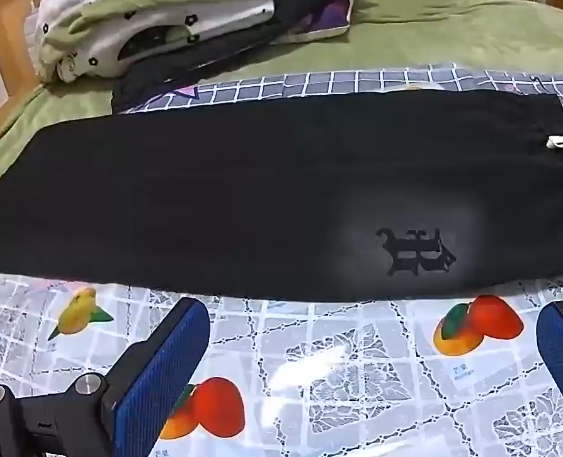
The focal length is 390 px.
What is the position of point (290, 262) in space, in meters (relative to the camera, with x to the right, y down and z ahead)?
(0.008, 0.032, 0.361)

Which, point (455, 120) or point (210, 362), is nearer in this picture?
point (210, 362)

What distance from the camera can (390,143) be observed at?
45.9cm

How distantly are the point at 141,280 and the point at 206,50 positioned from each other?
49.4cm

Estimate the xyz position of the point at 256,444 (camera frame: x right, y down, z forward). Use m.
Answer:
(-0.027, 0.161, 0.260)

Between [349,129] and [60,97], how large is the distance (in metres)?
0.732

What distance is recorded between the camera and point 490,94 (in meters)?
0.490

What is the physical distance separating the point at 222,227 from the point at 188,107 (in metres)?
0.299

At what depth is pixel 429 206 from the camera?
36.4 centimetres

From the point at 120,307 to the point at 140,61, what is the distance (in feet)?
1.809

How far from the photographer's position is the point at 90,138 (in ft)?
1.955

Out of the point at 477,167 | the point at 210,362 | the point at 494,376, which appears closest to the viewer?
the point at 494,376

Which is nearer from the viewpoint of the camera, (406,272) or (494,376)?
(494,376)

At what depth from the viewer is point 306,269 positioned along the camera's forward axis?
0.353 metres

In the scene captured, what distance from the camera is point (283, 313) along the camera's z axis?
1.112ft

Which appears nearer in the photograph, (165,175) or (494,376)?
(494,376)

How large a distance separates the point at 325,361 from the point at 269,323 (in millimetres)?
61

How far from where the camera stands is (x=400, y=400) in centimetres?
26.5

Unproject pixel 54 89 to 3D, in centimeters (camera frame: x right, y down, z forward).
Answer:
(-61.5, -33.0, 84.2)

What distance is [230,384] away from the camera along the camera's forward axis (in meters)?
0.299

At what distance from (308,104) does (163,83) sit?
1.038 feet

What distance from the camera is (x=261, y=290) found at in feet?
1.158

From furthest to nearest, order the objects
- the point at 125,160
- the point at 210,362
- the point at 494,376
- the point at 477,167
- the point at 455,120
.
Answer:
the point at 125,160, the point at 455,120, the point at 477,167, the point at 210,362, the point at 494,376
